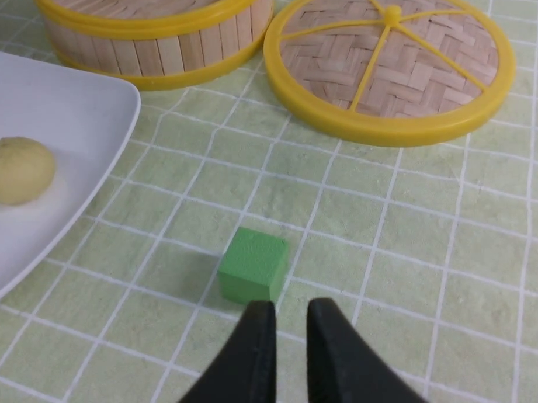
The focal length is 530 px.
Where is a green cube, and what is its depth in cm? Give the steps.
Pixel: (252, 270)
Opposite edges: (243, 303), (263, 233)
Size in the image = √((263 - 243)² + (303 - 233)²) = 73 px
Actual size ≈ 4.7 cm
Distance = focal length × actual size / size in the image = 530 × 4.7 / 73 = 34.1 cm
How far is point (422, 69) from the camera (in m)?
0.456
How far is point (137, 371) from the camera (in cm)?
31.8
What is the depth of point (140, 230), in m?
0.383
